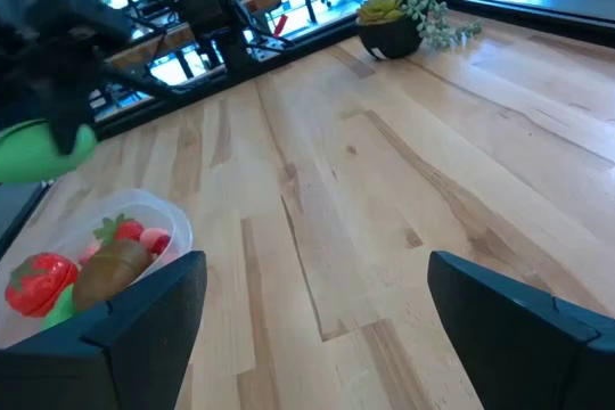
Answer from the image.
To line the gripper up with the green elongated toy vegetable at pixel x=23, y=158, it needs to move 202 mm to the left.
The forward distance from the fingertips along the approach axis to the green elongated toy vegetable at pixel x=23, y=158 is 158 mm.
